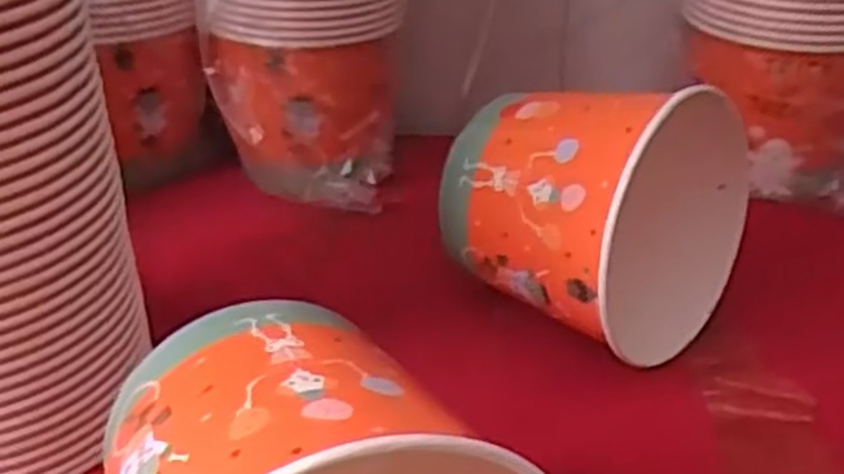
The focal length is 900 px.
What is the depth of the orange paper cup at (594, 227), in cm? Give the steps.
Edge pixels: (438, 221), (745, 221)
Real size ≈ 19.2 cm
Apparent size = 745 - 438 = 307 px
Depth = focal length × real size / apparent size = 900 × 19.2 / 307 = 56.3 cm
